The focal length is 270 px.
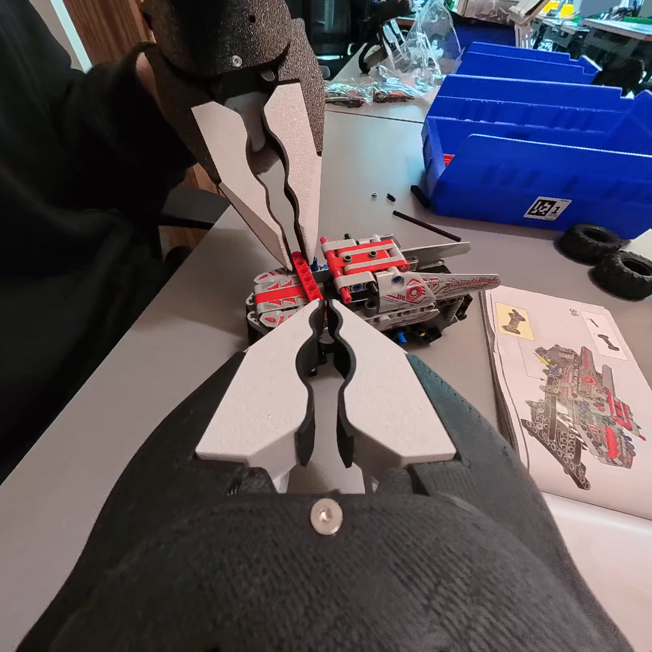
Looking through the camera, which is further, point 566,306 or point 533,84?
point 533,84

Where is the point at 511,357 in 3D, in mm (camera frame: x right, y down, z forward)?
(159, 27, 234)

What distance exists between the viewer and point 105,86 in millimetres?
233

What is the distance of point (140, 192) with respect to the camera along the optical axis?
1.012 feet

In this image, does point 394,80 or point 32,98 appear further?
point 394,80

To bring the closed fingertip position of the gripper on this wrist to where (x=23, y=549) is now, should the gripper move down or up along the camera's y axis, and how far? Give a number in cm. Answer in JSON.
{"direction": "down", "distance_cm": 13.2}

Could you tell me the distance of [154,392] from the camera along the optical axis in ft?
0.656

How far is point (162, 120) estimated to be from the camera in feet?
0.791

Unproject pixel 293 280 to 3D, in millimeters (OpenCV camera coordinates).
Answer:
(-21, -30, 178)

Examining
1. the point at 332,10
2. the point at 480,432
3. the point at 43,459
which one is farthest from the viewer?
the point at 332,10

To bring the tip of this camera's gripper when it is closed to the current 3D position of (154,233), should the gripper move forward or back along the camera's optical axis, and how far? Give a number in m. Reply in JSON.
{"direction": "forward", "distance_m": 0.274}

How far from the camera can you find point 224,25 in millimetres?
145

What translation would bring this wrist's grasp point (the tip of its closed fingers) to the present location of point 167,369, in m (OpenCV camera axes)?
(-0.123, 0.048, 0.059)

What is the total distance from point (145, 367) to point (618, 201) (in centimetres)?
52.8

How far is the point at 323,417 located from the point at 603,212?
424 millimetres

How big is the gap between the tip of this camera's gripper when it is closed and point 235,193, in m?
0.083

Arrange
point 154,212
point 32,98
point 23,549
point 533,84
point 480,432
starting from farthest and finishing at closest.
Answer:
point 533,84 → point 154,212 → point 32,98 → point 23,549 → point 480,432

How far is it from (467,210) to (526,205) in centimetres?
6.8

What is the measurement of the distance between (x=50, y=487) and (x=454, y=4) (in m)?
1.944

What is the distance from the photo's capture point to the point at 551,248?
0.344 meters

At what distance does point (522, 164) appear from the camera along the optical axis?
0.993 ft

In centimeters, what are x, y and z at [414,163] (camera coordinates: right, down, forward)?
(15.4, -28.5, 47.9)

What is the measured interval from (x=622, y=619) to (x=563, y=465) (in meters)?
0.068

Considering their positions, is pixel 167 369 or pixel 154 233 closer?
pixel 167 369

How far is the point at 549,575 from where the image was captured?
4.6 cm

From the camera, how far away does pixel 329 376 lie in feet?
0.712

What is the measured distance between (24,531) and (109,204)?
0.298 meters
